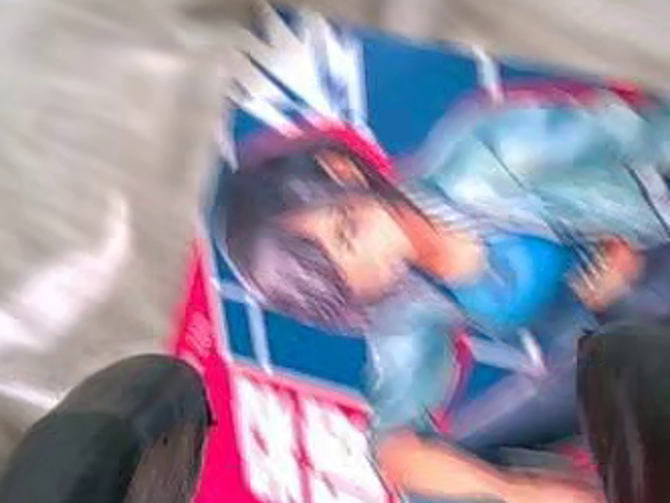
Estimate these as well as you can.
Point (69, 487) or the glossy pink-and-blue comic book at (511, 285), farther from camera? the glossy pink-and-blue comic book at (511, 285)
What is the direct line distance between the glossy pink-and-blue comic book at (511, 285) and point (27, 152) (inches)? 5.9 in
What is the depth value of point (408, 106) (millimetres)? 228 mm
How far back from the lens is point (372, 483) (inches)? 8.4 in
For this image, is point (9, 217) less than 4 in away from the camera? no
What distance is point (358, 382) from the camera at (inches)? 8.6 in
